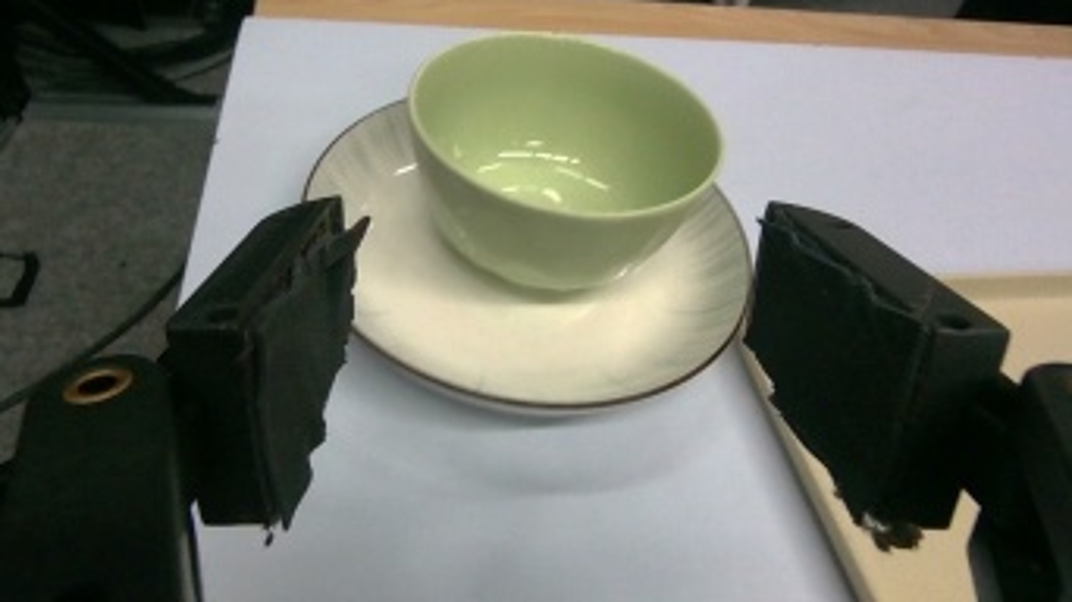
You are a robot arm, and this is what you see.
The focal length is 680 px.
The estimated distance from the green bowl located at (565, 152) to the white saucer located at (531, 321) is 9.1 centimeters.
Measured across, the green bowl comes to 11.3 centimeters.
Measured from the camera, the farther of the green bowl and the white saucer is the green bowl.
